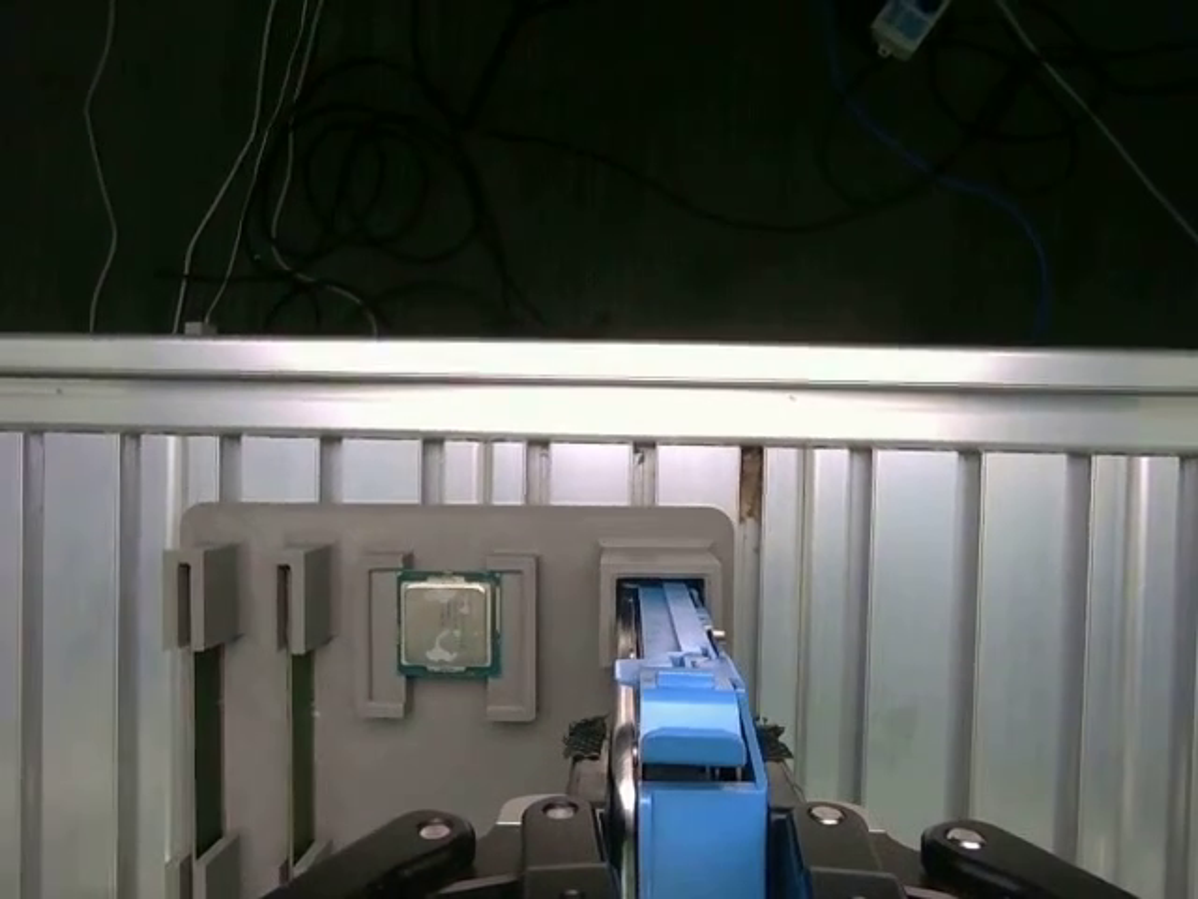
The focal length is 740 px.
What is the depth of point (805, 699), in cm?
27.5
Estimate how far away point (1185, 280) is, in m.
1.065
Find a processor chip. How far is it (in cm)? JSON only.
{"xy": [446, 609], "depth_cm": 25.9}
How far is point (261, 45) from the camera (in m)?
1.128
